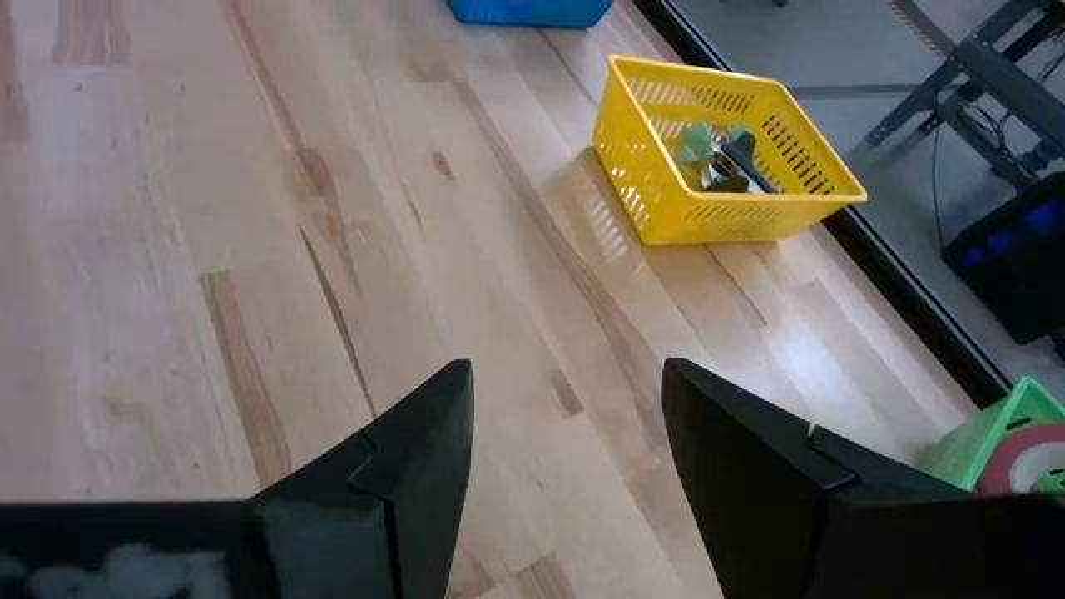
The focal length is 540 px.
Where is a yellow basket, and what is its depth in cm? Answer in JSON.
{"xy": [663, 97], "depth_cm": 35.4}
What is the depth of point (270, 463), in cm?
18.8
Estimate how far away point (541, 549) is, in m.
0.205
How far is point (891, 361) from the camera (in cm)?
34.6
